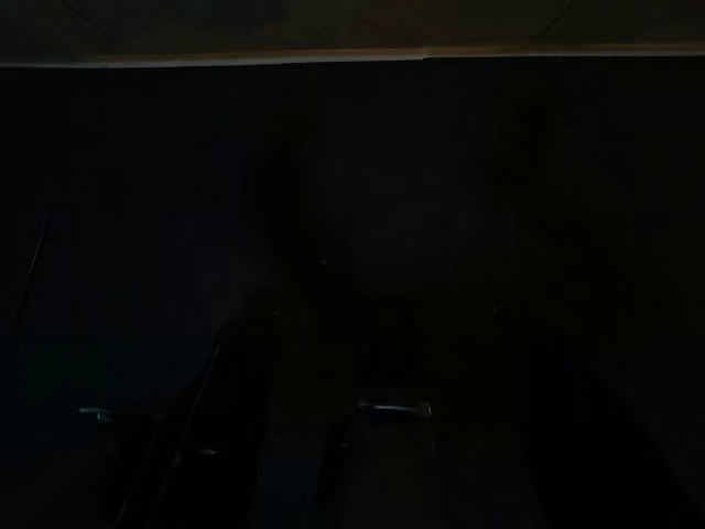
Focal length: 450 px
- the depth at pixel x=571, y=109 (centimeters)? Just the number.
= 61.0
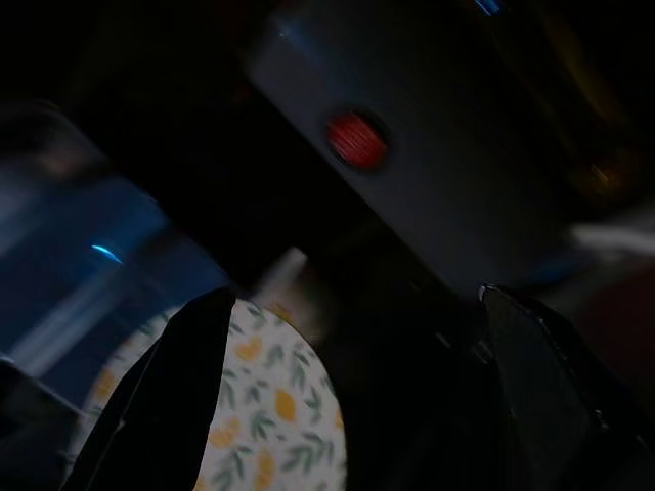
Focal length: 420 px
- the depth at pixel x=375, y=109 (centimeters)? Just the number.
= 26.0
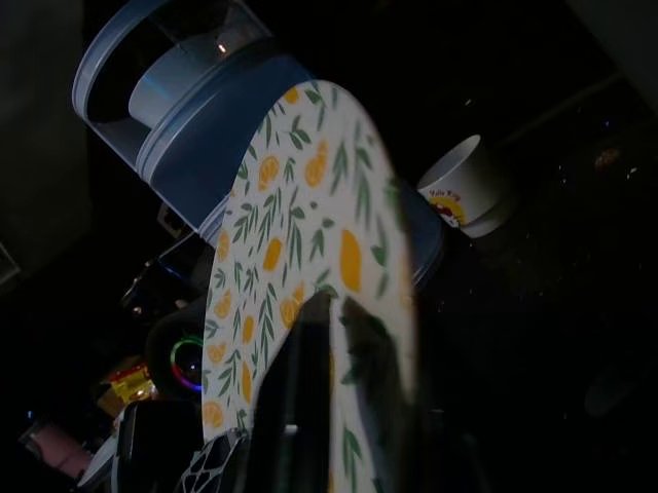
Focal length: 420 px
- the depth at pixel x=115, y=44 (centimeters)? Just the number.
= 40.0
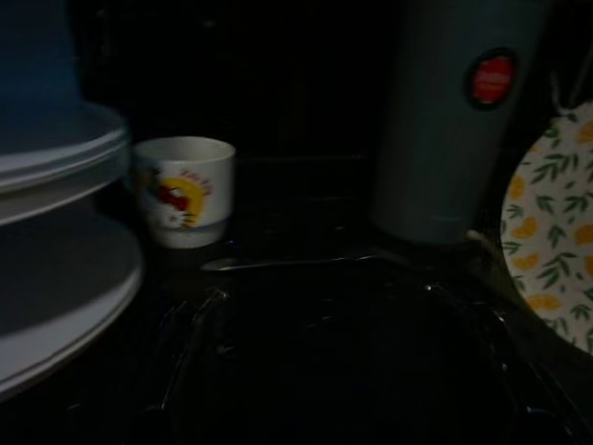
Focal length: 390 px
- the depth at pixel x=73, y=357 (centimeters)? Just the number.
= 21.8
